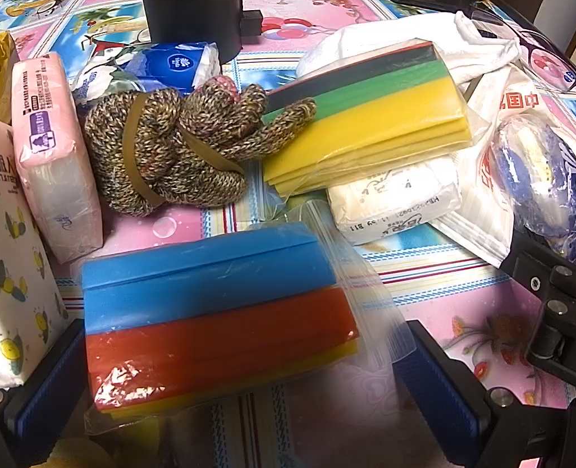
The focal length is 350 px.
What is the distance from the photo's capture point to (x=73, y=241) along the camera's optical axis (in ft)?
0.354

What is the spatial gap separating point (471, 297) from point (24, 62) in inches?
8.46

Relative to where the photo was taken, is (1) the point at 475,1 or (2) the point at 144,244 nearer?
(2) the point at 144,244

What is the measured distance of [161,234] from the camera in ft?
0.429

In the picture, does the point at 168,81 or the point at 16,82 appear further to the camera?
the point at 168,81

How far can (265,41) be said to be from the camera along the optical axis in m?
0.211

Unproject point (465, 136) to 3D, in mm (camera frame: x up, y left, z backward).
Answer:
(32, -61, -104)

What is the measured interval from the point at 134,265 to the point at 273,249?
0.045 meters

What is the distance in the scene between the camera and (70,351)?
0.080 m

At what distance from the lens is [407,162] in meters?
0.116

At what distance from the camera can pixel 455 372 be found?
81 millimetres

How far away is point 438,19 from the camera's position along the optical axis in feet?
0.535

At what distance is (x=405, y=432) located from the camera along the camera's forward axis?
10.2cm

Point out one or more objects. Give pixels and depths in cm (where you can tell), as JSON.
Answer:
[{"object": "black motor", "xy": [193, 1], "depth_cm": 14.7}, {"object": "blue bag", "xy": [547, 175]}, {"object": "pink pack", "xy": [53, 153], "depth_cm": 8.0}, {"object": "white pack", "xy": [396, 198], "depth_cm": 12.0}, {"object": "table", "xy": [463, 310], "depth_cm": 12.7}]

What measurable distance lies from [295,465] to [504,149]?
5.81 inches

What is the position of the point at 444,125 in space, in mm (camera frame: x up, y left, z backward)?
(35, -52, -101)

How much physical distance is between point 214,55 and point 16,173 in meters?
0.121

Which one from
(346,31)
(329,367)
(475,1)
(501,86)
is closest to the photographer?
(329,367)
